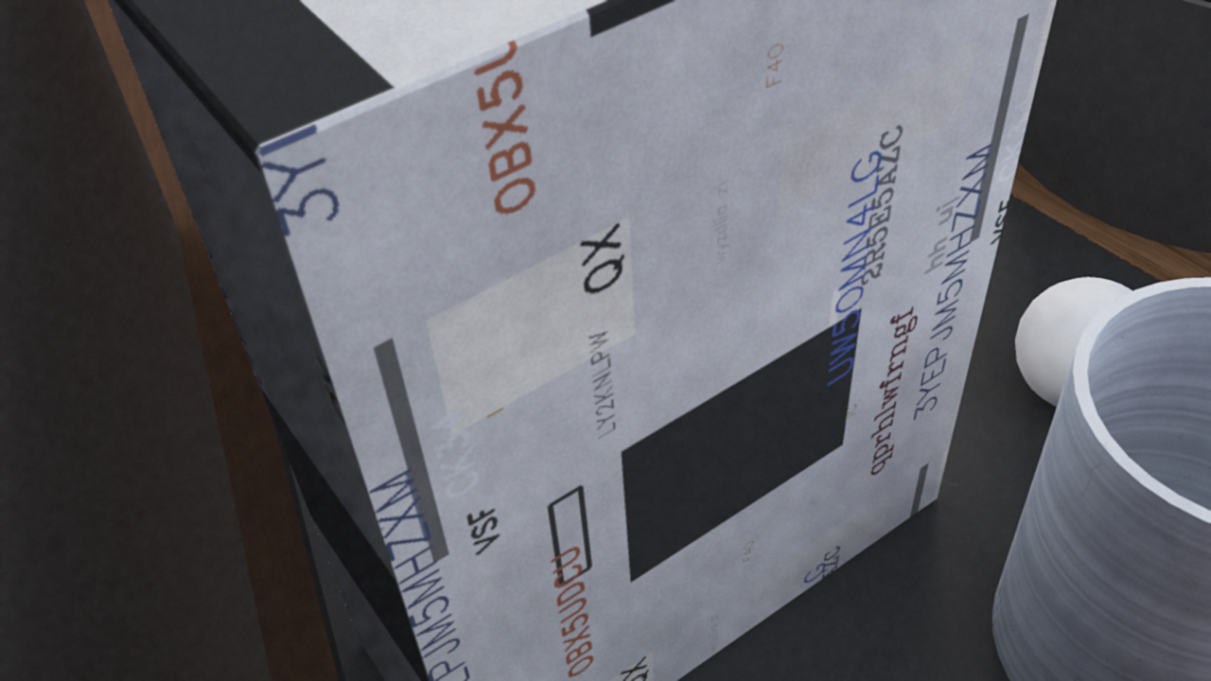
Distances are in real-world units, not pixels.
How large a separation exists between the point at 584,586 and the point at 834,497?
8.6 centimetres

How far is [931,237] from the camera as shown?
0.887 ft

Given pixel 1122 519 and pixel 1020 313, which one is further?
pixel 1020 313

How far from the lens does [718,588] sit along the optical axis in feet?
1.019

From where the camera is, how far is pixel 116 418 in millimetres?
782

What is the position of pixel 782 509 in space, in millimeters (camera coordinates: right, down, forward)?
(45, 43, 306)

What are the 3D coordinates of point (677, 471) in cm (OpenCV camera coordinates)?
(1.6, 2.9, 26.3)

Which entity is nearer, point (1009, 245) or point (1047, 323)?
point (1047, 323)

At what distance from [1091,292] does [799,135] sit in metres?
0.185

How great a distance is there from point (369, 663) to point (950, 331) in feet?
0.602

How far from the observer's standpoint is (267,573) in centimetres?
120.0

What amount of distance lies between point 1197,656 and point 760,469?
104 millimetres

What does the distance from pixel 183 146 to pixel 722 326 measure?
0.106m

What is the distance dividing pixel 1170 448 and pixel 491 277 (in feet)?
0.717

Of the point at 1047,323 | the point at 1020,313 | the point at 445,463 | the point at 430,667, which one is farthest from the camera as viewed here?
the point at 1020,313

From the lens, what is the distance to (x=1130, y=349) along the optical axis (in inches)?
11.55

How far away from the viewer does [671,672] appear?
0.324 meters

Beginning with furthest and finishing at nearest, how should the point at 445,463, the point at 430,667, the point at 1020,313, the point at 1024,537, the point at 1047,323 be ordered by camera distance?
the point at 1020,313, the point at 1047,323, the point at 1024,537, the point at 430,667, the point at 445,463

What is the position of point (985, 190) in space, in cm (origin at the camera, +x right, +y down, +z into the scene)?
(8.6, -3.4, 27.3)

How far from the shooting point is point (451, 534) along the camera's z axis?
22.7 centimetres

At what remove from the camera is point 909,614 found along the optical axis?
34.0 centimetres

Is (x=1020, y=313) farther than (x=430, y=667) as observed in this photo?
Yes

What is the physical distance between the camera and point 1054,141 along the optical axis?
450 millimetres
